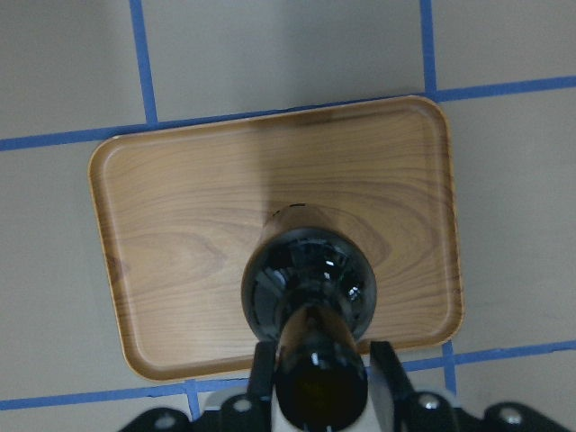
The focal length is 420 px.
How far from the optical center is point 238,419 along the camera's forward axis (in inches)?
4.23

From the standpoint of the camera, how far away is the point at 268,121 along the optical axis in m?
0.364

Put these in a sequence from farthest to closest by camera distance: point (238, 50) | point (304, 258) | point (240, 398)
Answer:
point (238, 50), point (304, 258), point (240, 398)

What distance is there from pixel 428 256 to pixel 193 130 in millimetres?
239

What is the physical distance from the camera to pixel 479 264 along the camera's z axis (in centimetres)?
38.5

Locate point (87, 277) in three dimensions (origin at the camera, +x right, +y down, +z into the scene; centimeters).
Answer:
(-18.6, 5.5, 38.3)

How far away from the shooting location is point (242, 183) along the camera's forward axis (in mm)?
371

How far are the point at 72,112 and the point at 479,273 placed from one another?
15.46 inches

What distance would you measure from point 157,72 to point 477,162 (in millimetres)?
292

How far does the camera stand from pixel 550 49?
1.183 feet

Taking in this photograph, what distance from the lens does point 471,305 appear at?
0.390 meters

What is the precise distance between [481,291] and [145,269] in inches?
12.21

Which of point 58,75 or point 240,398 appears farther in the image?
point 58,75

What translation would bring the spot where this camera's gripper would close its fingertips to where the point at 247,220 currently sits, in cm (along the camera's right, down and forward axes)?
(-5.1, -5.5, 21.5)

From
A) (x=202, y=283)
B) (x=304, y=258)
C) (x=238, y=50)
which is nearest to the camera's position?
(x=304, y=258)

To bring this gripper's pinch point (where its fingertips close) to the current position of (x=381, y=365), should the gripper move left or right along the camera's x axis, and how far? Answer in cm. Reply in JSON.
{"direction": "right", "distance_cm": 1.8}

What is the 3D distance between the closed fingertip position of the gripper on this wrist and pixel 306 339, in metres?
0.037

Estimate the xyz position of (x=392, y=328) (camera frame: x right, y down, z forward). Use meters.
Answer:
(0.095, 0.103, 0.389)

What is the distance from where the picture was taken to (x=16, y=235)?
0.378m

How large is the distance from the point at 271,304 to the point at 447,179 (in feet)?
0.795

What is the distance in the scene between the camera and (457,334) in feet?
1.291

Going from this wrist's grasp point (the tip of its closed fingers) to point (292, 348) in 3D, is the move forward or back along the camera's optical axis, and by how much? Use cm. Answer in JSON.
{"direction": "back", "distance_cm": 3.2}

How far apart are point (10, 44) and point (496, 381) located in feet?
1.760

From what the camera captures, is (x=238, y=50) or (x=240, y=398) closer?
(x=240, y=398)

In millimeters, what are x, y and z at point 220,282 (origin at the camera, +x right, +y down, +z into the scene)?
(-64, 59, 383)

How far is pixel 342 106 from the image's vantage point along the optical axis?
1.173 feet

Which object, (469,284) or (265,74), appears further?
(469,284)
